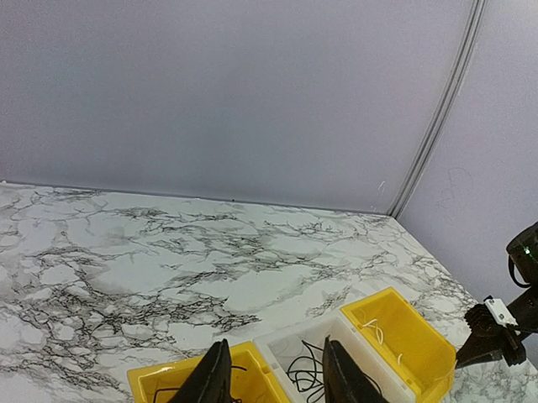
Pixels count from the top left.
[request] Is the yellow bin near (426, 365) on the left or right of the gripper as seen in the photo?
[reply] right
[request] Find how much the yellow bin near (426, 365) is above or below the end effector axis, per the wrist camera.
[reply] 0.251 m down
[request] Depth estimate for the yellow bin near (426, 365), please.
[reply] 0.320 m
